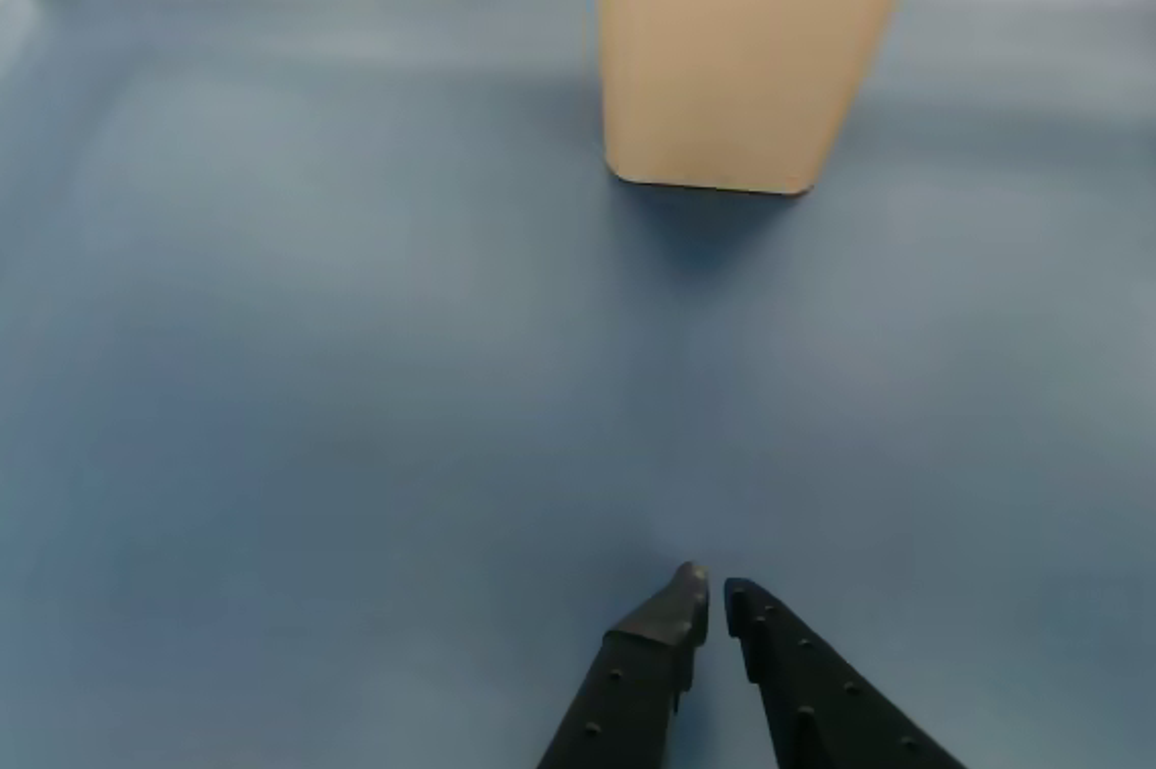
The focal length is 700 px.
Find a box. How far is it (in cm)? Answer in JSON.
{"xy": [743, 70], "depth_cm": 16.7}
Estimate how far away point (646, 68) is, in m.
0.170
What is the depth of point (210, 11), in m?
0.228
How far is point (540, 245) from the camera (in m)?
0.196
